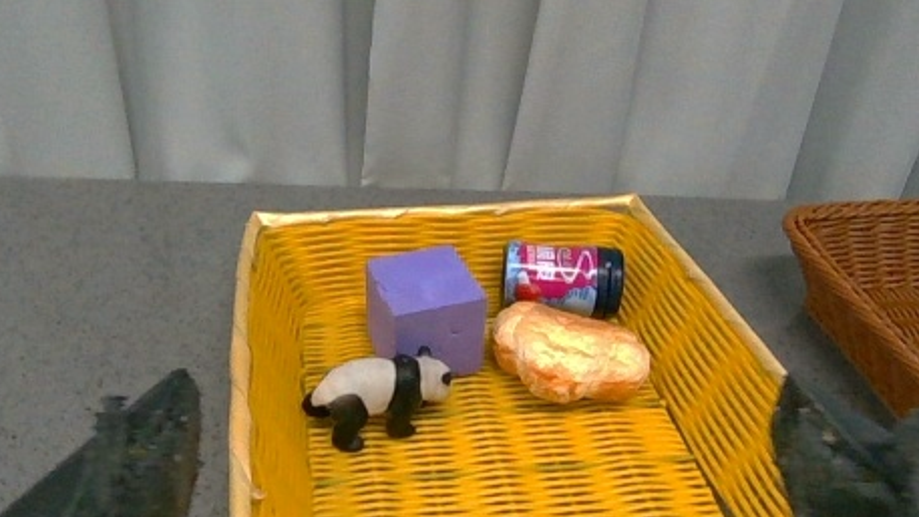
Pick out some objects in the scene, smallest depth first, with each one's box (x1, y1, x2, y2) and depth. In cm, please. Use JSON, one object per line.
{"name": "panda figurine", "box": [302, 348, 452, 453], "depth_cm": 43.3}
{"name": "orange bread roll", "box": [493, 302, 652, 404], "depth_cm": 45.1}
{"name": "purple cube", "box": [366, 245, 487, 374], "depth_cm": 46.2}

